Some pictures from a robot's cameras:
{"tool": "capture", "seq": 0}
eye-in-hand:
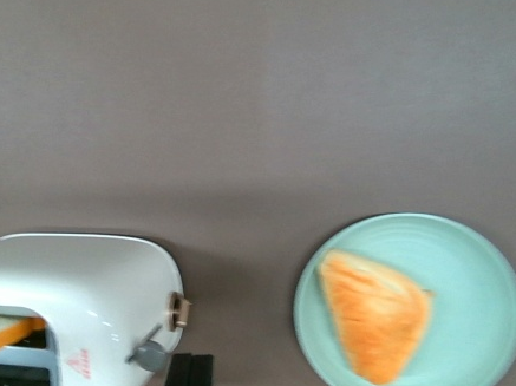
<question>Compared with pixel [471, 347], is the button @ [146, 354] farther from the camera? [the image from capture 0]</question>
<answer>Nope.</answer>
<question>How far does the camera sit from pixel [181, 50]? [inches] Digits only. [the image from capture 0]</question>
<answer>17.7</answer>
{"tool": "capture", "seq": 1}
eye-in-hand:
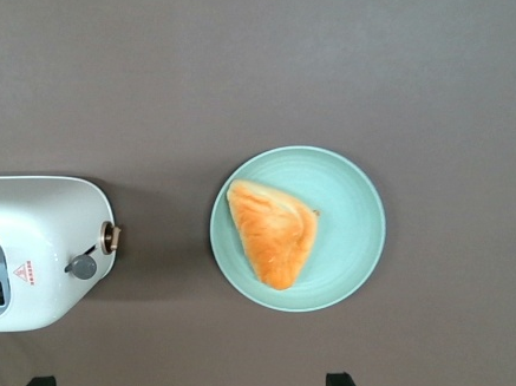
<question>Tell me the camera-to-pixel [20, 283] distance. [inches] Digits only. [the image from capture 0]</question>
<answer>13.2</answer>
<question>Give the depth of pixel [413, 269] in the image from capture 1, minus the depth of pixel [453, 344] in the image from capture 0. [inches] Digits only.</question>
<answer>4.5</answer>
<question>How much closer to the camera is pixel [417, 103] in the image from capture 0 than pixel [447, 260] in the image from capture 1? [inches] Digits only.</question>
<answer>4.8</answer>
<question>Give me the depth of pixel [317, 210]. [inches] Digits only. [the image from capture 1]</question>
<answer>20.9</answer>
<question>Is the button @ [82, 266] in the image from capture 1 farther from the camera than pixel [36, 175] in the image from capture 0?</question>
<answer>Nope.</answer>
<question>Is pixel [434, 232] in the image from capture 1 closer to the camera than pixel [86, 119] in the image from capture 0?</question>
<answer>Nope.</answer>
